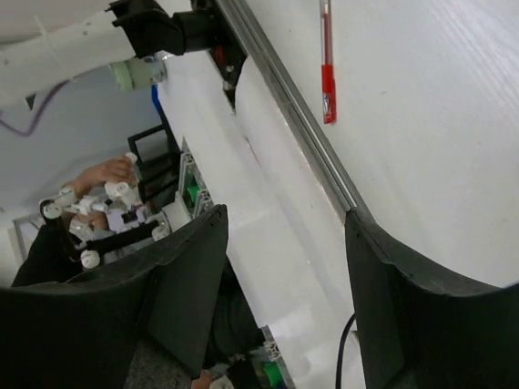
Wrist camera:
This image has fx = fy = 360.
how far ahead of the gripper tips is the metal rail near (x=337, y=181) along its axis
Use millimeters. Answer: Roughly 184 mm
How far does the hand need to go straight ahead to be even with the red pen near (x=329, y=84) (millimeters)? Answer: Roughly 235 mm
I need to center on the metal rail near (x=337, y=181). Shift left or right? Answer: Right
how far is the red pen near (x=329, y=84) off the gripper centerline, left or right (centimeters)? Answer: Right 3.6 cm
